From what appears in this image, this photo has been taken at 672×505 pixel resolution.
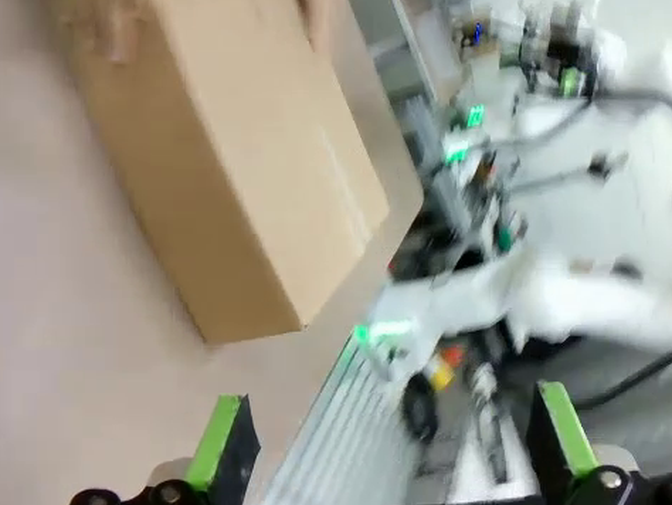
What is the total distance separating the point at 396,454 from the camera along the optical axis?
3.115 feet

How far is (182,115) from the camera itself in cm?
33.6

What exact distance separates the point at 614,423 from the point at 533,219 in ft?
5.245

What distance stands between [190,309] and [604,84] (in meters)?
0.682

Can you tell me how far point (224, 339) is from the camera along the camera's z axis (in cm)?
41.7

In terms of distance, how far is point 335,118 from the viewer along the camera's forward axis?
1.665ft

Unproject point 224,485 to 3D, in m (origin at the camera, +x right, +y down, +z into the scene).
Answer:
(-0.027, 0.055, 0.112)

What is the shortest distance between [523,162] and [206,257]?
10.552 feet

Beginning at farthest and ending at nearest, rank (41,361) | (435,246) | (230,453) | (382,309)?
(435,246), (382,309), (41,361), (230,453)

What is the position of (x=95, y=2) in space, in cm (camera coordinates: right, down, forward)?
(-16.6, -17.0, 29.8)

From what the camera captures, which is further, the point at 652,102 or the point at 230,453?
the point at 652,102

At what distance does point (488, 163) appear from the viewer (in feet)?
8.054

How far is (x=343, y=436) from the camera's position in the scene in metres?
0.820

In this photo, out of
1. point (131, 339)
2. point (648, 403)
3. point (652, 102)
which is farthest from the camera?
point (648, 403)

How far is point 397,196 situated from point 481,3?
2505mm

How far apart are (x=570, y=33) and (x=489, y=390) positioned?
0.897 metres

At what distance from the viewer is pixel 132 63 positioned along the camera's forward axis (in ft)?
1.086

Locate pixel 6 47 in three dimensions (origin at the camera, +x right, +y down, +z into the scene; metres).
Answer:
(-0.237, -0.144, 0.294)

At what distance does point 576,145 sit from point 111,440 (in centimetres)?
336.3

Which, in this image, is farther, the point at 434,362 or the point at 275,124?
the point at 434,362

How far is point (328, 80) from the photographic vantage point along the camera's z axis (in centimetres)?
51.6

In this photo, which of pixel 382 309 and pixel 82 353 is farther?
pixel 382 309

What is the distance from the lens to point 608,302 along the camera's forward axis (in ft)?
2.570
